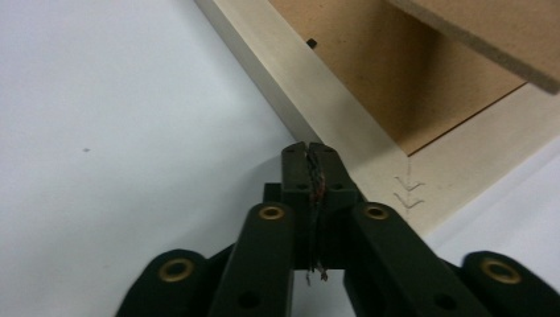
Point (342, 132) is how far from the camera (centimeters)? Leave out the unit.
10.1
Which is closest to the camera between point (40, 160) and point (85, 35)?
point (40, 160)
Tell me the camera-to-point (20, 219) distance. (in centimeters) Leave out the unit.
10.4
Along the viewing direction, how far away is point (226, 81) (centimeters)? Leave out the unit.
13.8
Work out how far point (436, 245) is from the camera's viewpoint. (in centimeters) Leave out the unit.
9.9
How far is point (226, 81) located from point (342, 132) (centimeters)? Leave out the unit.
6.6
